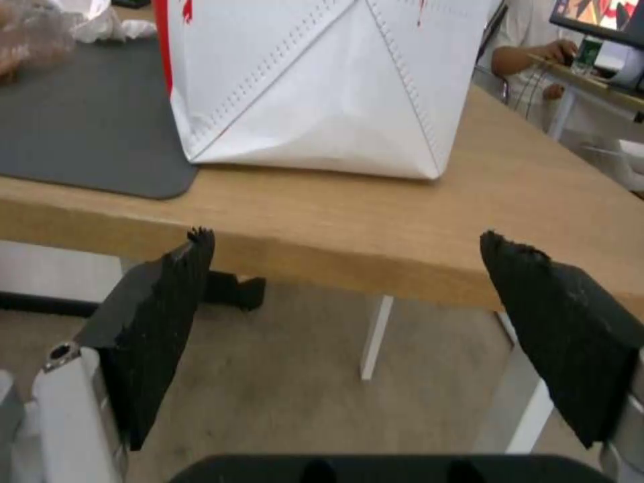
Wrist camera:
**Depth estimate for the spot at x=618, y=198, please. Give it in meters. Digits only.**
0.285

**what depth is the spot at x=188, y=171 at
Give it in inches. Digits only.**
8.5

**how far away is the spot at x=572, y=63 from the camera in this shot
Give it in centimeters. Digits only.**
111.6

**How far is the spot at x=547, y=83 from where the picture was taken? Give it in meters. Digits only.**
1.411

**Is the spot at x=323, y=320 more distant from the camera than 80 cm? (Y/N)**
Y

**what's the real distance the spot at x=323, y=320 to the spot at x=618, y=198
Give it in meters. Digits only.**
1.088

